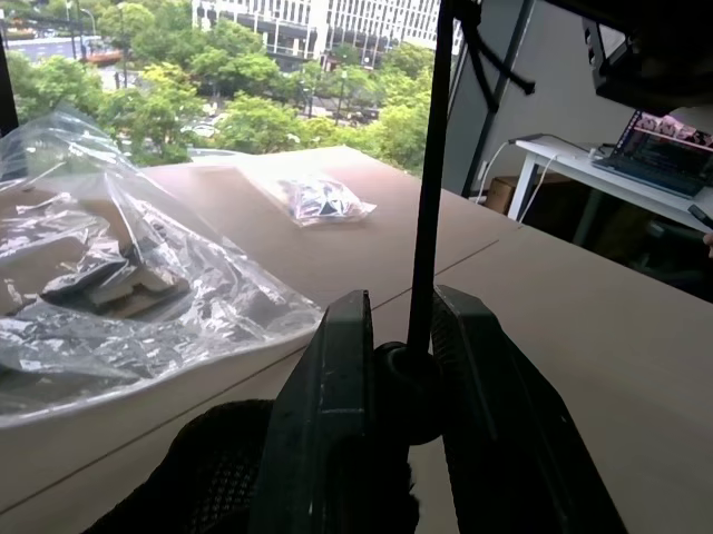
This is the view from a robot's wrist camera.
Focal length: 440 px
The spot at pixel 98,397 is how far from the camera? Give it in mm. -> 219mm.
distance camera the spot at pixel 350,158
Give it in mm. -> 751mm.
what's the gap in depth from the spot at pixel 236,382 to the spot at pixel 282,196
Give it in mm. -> 278mm.
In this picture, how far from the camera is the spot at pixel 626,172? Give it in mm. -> 1200mm.
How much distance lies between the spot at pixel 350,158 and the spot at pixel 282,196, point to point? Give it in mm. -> 255mm.
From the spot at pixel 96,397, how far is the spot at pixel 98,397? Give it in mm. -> 1mm.
